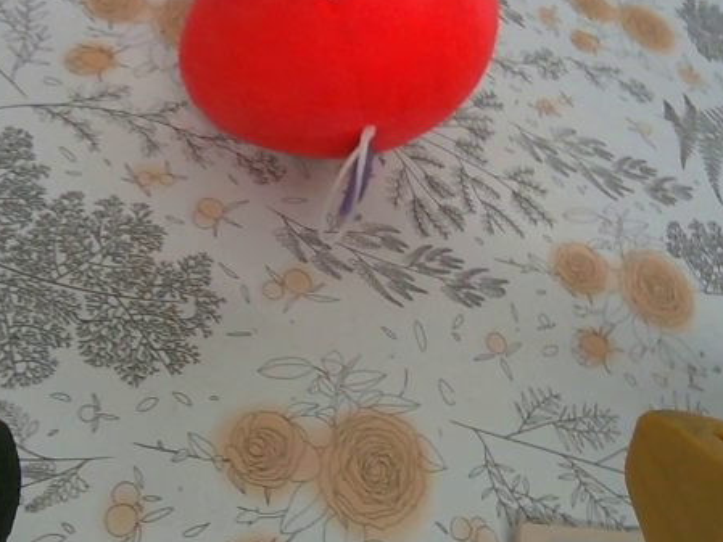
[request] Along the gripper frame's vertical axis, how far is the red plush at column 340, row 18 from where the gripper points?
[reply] Move the gripper 3.9 cm up.
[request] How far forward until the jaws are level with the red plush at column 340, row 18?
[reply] 15.2 cm from the fingertips.
